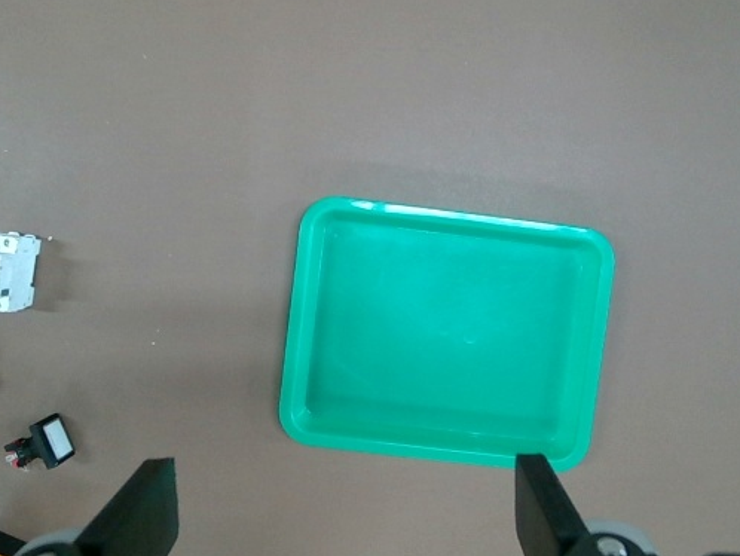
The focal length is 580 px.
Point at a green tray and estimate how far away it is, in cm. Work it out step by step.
Pixel: (448, 332)
Edges: (289, 316), (603, 356)
Size in pixels = sqrt((603 - 289)^2 + (356 - 316)^2) = 317 px
Physical size: about 33.3 cm
Distance = focal length * physical size / size in pixels = 580 * 33.3 / 317 = 60.9 cm
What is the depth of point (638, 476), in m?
0.638
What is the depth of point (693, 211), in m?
0.626
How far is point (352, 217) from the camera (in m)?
0.612
